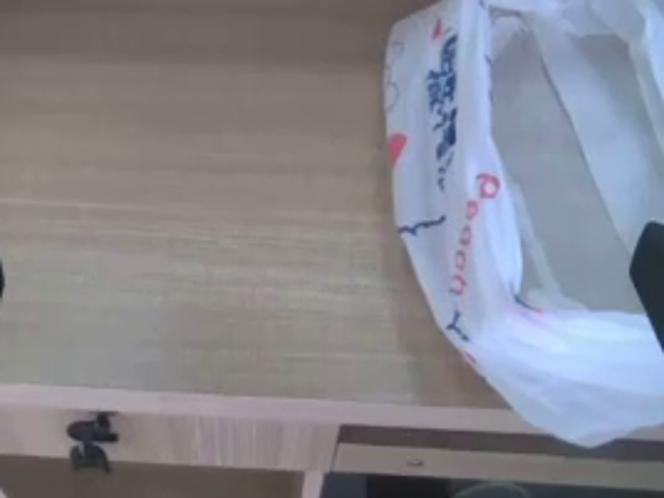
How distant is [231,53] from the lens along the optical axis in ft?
2.02

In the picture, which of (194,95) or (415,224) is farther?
(194,95)

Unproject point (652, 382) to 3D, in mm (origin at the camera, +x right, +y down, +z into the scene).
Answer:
(154, 66, 417)

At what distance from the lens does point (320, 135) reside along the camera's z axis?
22.61 inches

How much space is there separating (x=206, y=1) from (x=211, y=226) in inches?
8.87

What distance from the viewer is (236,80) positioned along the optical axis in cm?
60.0

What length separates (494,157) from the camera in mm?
439

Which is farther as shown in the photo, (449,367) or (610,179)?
(610,179)

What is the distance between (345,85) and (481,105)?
163mm

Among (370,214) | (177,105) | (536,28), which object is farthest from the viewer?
(536,28)

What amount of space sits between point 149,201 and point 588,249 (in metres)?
0.28

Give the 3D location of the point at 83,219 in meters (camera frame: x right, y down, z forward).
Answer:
(-0.160, -0.019, 0.511)

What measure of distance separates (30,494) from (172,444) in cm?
31.8

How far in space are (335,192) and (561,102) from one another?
181 millimetres

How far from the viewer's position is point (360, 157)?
56.5 cm

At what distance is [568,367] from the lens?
16.01 inches

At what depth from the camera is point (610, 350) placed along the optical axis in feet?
1.32

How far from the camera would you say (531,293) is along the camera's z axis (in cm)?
39.6

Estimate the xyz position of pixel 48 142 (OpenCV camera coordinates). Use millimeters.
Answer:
(-195, -73, 546)

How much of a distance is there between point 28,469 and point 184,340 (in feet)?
1.29

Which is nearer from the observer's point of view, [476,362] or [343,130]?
[476,362]

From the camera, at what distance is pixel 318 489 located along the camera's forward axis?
65.9cm

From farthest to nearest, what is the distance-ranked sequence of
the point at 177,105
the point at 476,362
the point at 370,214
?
the point at 177,105, the point at 370,214, the point at 476,362
